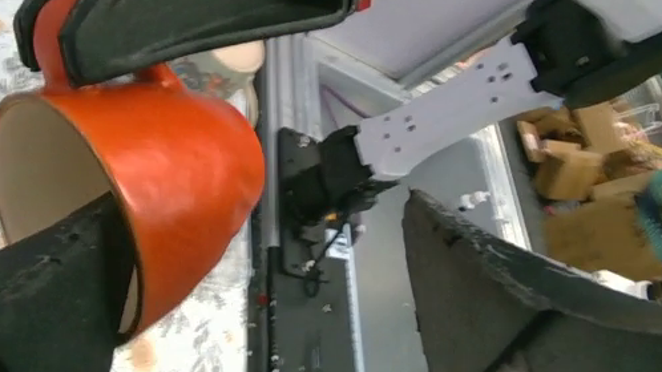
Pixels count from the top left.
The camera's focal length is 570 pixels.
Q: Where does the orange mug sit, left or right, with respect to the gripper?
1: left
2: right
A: 1
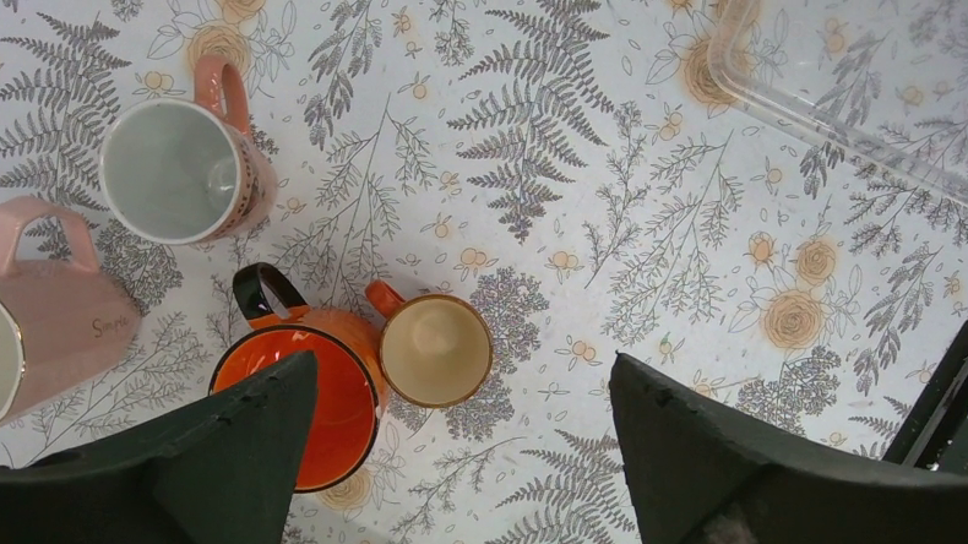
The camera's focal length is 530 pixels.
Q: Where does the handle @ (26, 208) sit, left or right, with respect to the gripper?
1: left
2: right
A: 1
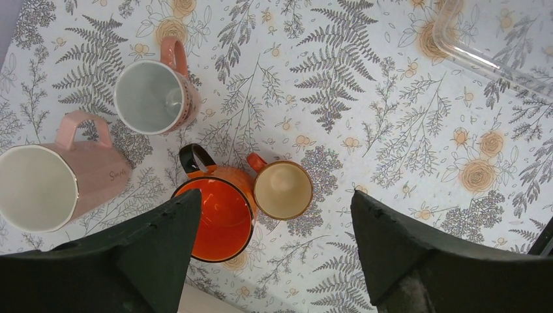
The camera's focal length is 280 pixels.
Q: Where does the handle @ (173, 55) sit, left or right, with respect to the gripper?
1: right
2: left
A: 2
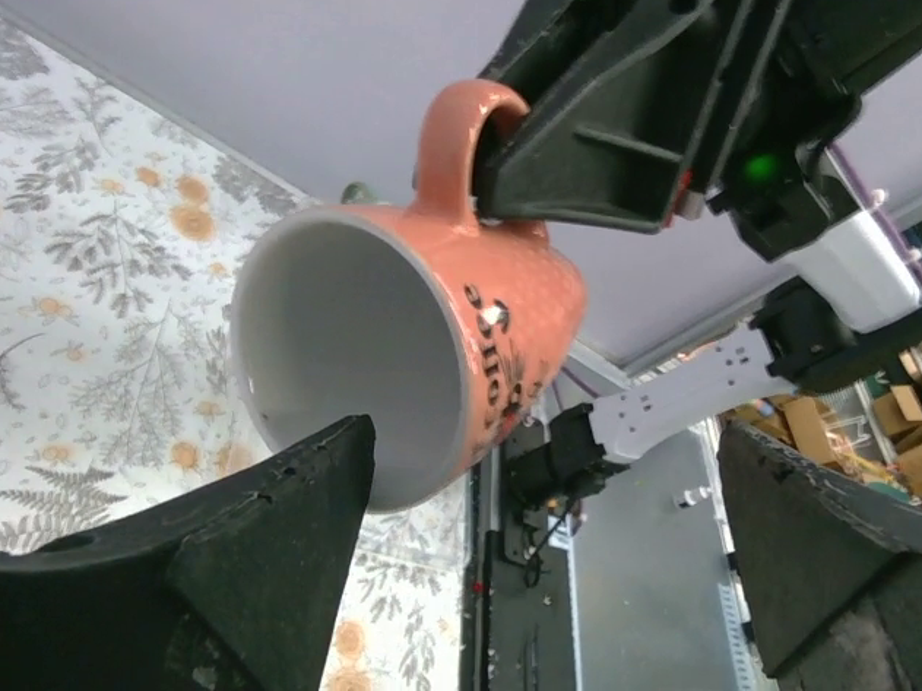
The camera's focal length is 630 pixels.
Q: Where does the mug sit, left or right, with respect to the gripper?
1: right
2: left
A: 2
